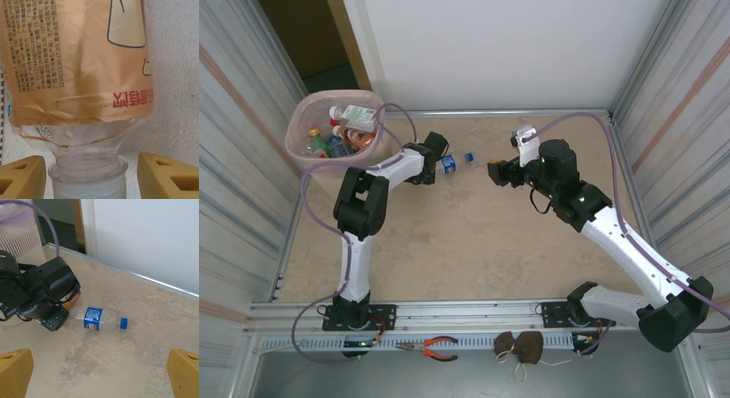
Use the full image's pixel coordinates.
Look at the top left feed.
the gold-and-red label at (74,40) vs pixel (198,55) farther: pixel (198,55)
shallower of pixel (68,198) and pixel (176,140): pixel (68,198)
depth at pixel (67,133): 6.9 cm
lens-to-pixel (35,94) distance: 6.1 cm
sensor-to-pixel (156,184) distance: 7.2 cm
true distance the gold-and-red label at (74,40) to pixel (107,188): 5.5 cm
